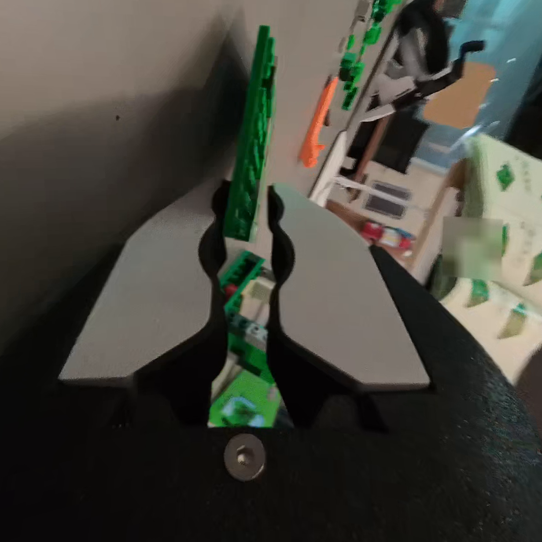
[request] How far away does the point at 395,526 sit from the point where this was shot?
[reply] Somewhere near 5.0 cm.
[request] How far away does the point at 223,38 sit from the point where this was shot?
[reply] Somewhere near 9.3 cm.
[request] How far away does the point at 373,436 sit from the point where this was shot?
[reply] Somewhere near 5.8 cm.
